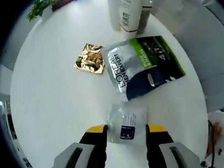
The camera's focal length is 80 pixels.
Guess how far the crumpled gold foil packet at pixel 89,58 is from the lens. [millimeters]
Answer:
159
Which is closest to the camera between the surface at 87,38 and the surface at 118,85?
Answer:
surface at 118,85
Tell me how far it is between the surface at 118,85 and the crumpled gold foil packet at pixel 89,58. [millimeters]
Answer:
82
